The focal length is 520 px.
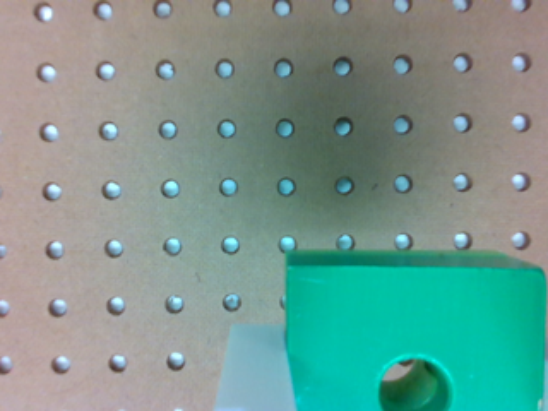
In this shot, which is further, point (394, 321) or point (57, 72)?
point (57, 72)

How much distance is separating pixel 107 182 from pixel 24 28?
0.074 m

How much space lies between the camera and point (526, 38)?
0.739 ft

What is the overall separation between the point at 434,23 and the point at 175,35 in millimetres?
110

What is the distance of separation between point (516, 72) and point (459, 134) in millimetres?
35

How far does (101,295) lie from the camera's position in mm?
231

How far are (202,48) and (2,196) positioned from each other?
0.352ft

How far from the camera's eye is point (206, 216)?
22.9cm

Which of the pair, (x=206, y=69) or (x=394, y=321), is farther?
(x=206, y=69)

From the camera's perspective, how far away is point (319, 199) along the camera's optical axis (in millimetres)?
229

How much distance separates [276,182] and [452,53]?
9.3 centimetres

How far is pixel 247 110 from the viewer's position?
0.227 m

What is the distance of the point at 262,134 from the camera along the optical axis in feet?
0.745

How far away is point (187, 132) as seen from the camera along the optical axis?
0.227 m

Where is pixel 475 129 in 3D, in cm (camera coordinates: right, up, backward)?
(8.6, 3.2, -22.7)

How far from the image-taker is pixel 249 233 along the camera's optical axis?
0.230 m

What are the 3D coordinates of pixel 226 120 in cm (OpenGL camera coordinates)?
(-2.1, 3.6, -22.7)

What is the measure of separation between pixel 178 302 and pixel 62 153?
0.082 metres

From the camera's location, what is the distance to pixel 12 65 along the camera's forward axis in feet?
0.741

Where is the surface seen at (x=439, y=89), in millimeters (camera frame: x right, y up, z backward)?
(70, 49, -226)
